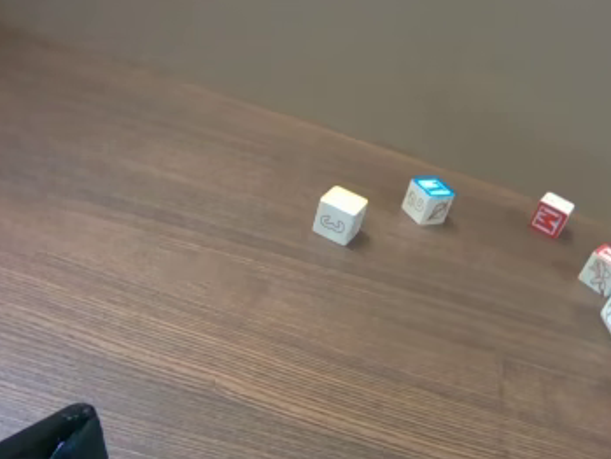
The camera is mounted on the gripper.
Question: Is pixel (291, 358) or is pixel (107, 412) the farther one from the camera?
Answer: Pixel (291, 358) lies farther out.

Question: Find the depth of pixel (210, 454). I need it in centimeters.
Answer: Depth: 27.1 centimetres.

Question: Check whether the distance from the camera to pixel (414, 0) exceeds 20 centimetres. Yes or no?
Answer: Yes.

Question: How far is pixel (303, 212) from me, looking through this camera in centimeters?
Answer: The depth is 46.8 centimetres.

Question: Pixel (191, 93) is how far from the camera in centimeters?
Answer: It's about 61.5 centimetres away.

